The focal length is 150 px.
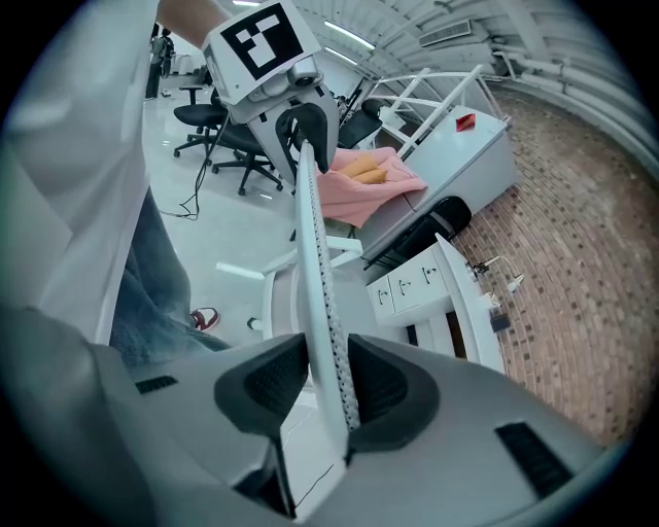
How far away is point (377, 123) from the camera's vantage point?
46.26 inches

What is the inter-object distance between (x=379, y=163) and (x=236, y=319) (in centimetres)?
153.5

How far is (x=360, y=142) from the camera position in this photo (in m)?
1.85

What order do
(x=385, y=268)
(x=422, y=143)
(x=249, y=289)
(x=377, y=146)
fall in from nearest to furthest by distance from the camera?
(x=249, y=289)
(x=422, y=143)
(x=385, y=268)
(x=377, y=146)

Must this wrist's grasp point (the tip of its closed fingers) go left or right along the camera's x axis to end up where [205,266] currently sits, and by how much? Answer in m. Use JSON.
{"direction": "left", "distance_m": 0.712}

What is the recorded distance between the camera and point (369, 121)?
122.6cm

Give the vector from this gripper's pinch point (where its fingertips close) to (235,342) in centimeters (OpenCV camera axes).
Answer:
(-47.0, 36.3, 55.7)

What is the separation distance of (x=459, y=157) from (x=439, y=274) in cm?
74.1

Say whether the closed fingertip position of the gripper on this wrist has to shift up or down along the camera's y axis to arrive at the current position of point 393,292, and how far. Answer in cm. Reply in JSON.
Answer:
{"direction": "down", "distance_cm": 17.3}

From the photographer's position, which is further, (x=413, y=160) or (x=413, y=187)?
(x=413, y=160)

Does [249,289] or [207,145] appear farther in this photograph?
[207,145]

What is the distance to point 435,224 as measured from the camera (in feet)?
3.36

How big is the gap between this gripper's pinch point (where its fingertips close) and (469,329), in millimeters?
806

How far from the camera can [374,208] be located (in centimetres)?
106.3

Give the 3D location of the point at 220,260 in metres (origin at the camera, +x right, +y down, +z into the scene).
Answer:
(-0.655, 0.006, 0.828)

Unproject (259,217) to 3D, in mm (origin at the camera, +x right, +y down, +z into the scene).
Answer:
(-545, -331, 1137)

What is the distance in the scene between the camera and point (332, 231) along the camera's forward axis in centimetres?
150.8

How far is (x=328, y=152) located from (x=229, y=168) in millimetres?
1609

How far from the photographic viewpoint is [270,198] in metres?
1.30

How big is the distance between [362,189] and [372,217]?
0.49m

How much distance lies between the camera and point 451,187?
0.81 m

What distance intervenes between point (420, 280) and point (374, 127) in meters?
1.44

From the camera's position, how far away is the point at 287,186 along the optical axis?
4.908ft

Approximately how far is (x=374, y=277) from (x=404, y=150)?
1.19m

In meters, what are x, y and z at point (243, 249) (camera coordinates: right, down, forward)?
(-0.562, -0.068, 0.940)

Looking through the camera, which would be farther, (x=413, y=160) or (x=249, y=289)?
(x=413, y=160)

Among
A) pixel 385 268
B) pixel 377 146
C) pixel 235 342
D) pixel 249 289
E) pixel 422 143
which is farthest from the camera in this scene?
pixel 377 146
